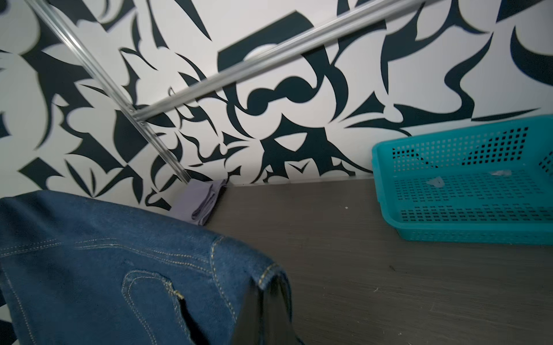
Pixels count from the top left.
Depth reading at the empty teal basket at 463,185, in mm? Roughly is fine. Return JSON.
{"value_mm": 476}

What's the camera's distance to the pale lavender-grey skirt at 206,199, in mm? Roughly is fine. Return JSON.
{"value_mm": 794}

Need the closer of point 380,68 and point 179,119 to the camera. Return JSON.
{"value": "point 380,68"}

